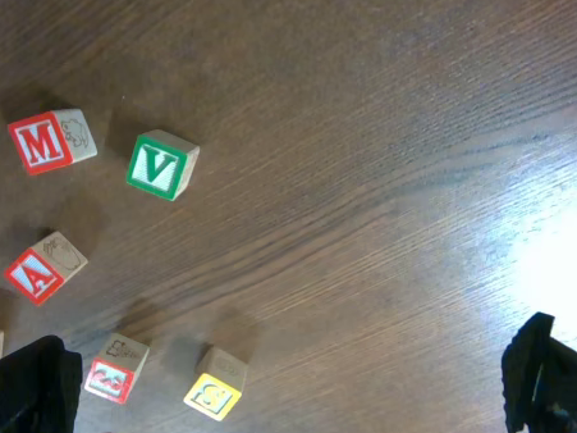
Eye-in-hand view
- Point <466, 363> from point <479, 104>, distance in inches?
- 7.1 inches
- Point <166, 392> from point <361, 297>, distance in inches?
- 6.6 inches
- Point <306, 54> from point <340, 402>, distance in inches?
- 9.8 inches
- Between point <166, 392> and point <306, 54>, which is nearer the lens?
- point <306, 54>
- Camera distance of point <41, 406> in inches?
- 3.1 inches
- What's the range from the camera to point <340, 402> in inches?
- 12.5 inches
